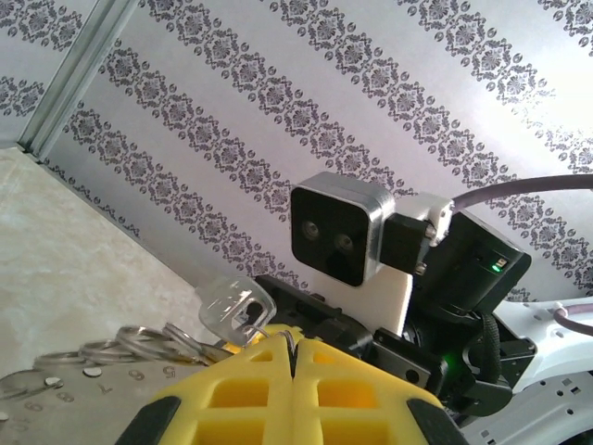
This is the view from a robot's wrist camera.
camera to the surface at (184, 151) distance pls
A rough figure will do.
26 inches.
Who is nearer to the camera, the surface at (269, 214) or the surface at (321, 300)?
The surface at (321, 300).
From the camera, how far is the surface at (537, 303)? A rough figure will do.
12 inches.
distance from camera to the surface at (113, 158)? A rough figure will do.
27 inches.
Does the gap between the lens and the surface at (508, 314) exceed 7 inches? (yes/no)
Yes.
